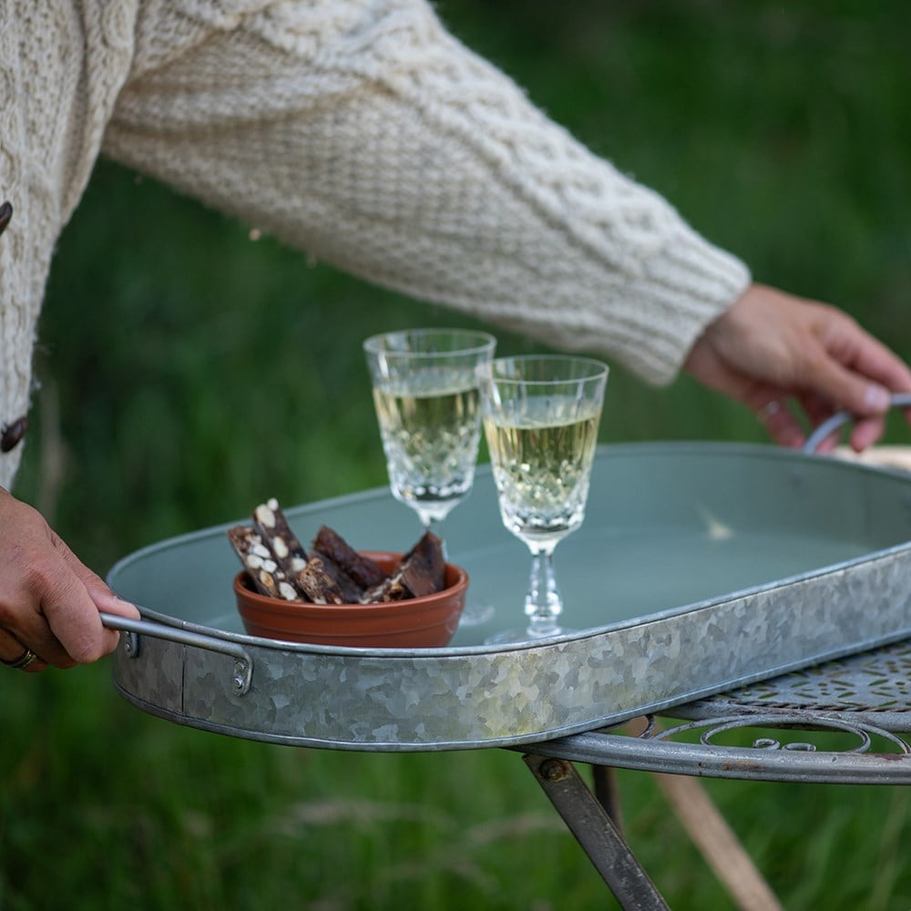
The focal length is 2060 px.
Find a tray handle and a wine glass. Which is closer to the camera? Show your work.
Tray handle: at (183, 639), depth ≈ 101.5 cm
Wine glass: at (541, 462), depth ≈ 116.2 cm
Compare the depths: 101.5 < 116.2
Answer: tray handle
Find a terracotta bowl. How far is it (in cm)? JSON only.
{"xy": [358, 617], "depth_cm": 106.8}
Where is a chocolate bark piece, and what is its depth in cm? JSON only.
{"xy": [414, 573], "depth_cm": 109.7}
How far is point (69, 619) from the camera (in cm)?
99.7
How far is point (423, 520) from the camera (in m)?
1.296
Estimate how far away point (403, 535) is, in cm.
132.4
